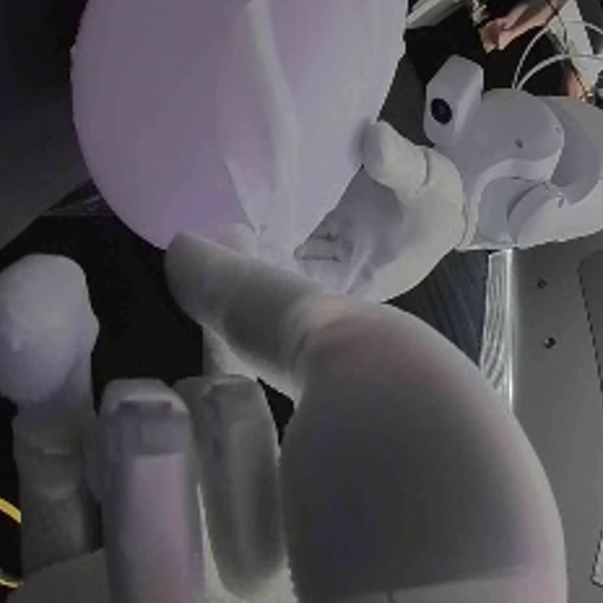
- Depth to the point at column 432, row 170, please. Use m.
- 0.209 m
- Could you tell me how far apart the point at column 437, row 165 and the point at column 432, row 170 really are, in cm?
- 0.7 cm
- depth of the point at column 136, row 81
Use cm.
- 11.5 cm
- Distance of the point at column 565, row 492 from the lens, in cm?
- 116.5 cm
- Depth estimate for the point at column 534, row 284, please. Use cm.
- 225.3 cm
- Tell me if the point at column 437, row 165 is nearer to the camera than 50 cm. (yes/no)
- yes
